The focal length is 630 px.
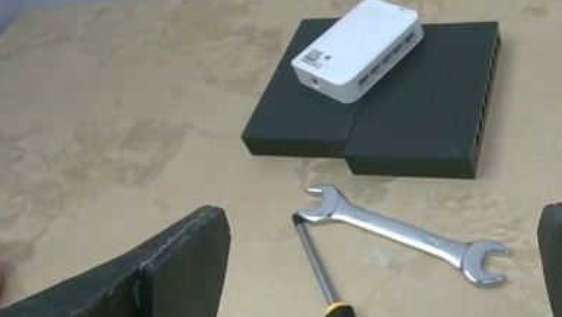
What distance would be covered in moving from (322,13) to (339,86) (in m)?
0.188

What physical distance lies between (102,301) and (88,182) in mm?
549

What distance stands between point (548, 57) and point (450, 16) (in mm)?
117

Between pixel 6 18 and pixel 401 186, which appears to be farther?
pixel 6 18

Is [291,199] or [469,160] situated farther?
[291,199]

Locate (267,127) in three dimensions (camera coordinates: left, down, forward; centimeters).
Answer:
(1.0, -2.7, 54.2)

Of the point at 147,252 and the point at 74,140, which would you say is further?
the point at 74,140

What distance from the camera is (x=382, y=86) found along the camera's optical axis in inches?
20.64

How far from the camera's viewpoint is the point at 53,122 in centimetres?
71.2

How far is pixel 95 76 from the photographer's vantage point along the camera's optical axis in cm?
74.8

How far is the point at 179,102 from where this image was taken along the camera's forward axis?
0.655 meters

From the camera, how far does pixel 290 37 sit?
2.182 ft

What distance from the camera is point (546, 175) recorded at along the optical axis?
0.434 meters

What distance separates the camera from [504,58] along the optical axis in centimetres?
52.8

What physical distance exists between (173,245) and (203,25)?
0.649m

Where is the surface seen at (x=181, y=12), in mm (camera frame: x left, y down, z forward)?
(116, -176, 780)

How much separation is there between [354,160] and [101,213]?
23.5cm

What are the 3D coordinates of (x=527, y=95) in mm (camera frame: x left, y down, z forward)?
(-201, -51, 490)

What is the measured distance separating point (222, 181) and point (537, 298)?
0.923 feet

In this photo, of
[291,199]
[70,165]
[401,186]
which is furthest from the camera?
[70,165]

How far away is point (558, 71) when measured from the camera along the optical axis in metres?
0.494

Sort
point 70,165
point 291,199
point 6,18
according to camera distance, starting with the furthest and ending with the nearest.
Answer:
point 6,18 → point 70,165 → point 291,199

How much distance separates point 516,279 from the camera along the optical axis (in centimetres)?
39.3
